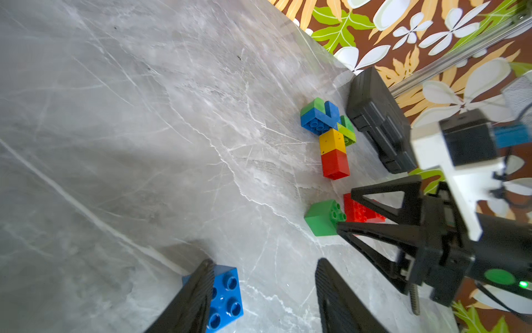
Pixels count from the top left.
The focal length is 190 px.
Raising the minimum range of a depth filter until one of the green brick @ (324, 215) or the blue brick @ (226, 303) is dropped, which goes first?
the blue brick
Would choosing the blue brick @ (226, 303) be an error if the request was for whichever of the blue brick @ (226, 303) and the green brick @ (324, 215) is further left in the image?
no
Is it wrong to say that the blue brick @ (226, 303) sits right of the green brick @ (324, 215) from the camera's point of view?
yes
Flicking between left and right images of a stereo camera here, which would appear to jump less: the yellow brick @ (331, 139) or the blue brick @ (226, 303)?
the yellow brick
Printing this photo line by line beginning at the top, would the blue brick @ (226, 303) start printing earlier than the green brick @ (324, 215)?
no
